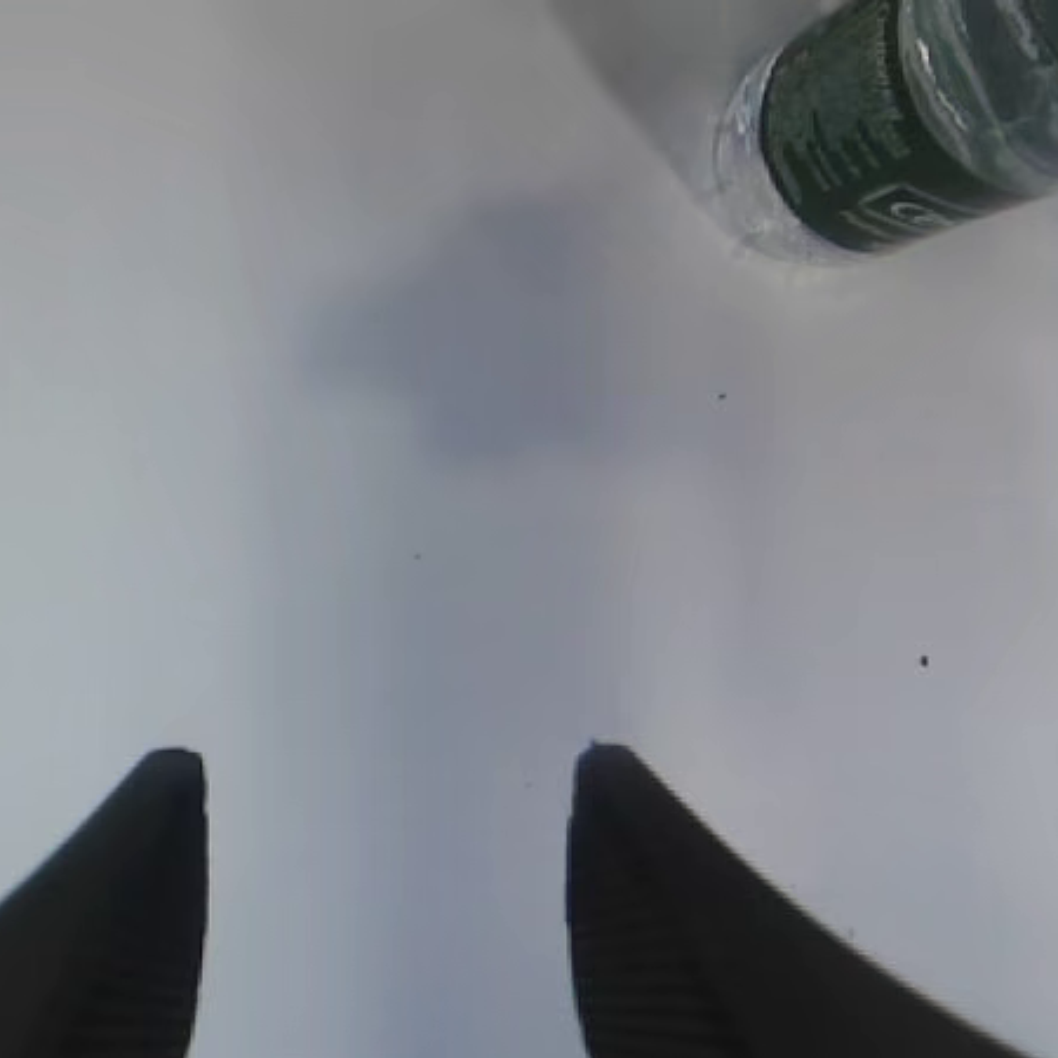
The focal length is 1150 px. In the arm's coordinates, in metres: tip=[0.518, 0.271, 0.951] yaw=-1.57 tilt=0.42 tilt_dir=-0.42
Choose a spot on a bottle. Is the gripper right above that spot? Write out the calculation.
Bottle: pixel (911, 118)
Where the gripper would land: (257, 661)
Offset right in the picture ~ 0.124 m
Offset up in the picture ~ 0.117 m
Picture right, in the arm's axes = (cos(yaw), sin(yaw)) = (cos(-1.57), sin(-1.57)) = (0.001, -1.000)
Picture up, in the arm's axes = (-sin(yaw), cos(yaw)) = (1.000, 0.001)
Move = offset right * picture right + offset up * picture up = 0.124 * (0.001, -1.000) + 0.117 * (1.000, 0.001) = (0.117, -0.124) m
New position = tip + move = (0.518, 0.271) + (0.117, -0.124) = (0.635, 0.147) m
Length of the move = sqrt(0.117**2 + (-0.124)**2) = 0.170 m
Lined up (within 0.02 m)? 0.170 >= 0.02, so no
